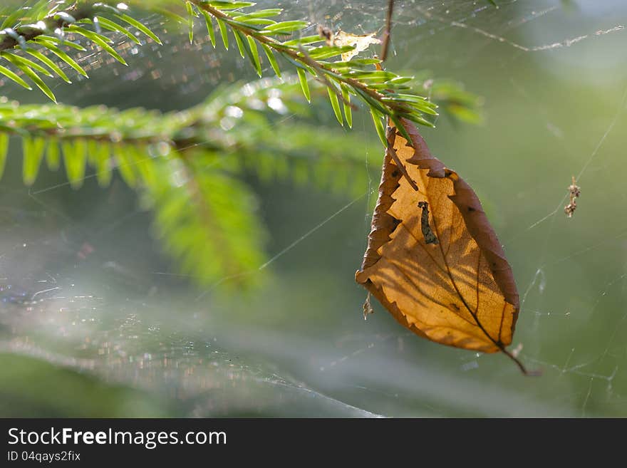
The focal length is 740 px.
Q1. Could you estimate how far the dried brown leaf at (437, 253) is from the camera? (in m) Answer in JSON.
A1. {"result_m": 0.130}

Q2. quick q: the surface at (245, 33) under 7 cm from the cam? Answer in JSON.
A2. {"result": false}

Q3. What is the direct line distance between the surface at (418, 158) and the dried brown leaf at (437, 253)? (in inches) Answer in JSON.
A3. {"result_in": 0.7}

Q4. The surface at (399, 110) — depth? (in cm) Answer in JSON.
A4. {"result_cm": 12.5}

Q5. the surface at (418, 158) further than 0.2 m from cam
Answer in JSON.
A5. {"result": false}

